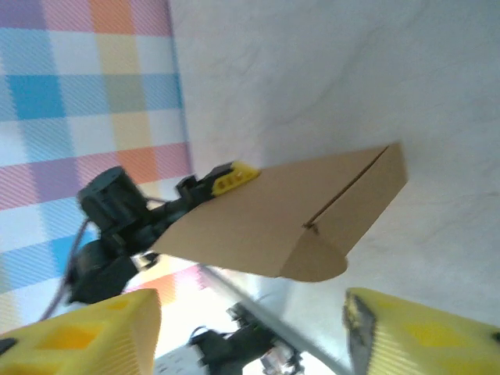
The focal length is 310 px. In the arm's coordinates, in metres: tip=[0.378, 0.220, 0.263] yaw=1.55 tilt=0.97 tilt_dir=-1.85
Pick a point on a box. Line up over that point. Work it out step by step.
Box: pixel (312, 212)
Spot straight below the gripper: right of the picture
Error right in the picture ≈ -0.078 m
Error up in the picture ≈ -0.014 m
Picture right, in the arm's axes = (cos(yaw), sin(yaw)) = (cos(1.55), sin(1.55)) = (0.021, 1.000)
Picture up, in the arm's axes = (-sin(yaw), cos(yaw)) = (-1.000, 0.021)
Move = error right × picture right + error up × picture up = -0.078 × (0.021, 1.000) + (-0.014) × (-1.000, 0.021) = (0.012, -0.078) m
Target = tip + move = (0.378, 0.220) + (0.012, -0.078) = (0.390, 0.142) m
Distance to move = √(0.012² + (-0.078)²) = 0.079 m
Already lined up (within 0.02 m)? 0.079 ≥ 0.02, so no
